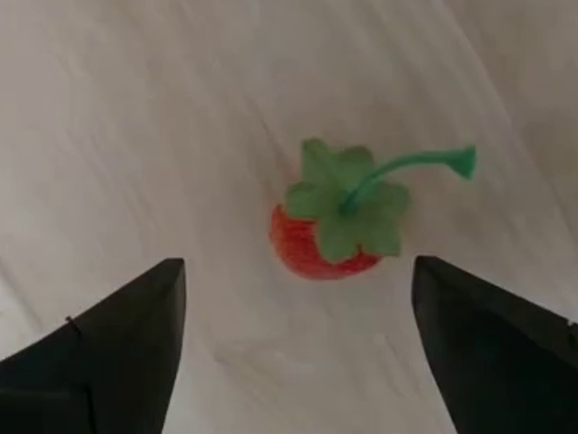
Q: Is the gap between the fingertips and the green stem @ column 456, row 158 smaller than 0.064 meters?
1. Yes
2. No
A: 1.
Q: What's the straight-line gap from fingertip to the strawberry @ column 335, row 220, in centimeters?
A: 1.5 centimeters
